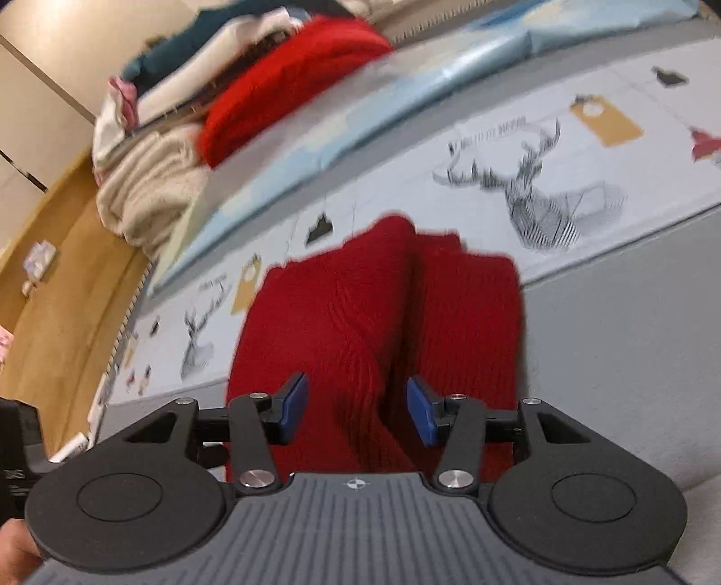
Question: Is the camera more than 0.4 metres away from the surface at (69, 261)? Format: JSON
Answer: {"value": true}

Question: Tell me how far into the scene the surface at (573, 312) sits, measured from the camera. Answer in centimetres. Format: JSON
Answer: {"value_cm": 22.8}

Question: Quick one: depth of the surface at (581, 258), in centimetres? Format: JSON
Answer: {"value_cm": 24.3}

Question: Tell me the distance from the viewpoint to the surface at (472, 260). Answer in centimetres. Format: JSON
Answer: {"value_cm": 27.4}

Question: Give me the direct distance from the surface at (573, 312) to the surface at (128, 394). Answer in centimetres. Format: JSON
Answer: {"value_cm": 97.1}

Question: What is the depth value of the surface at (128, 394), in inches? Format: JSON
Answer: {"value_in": 28.9}

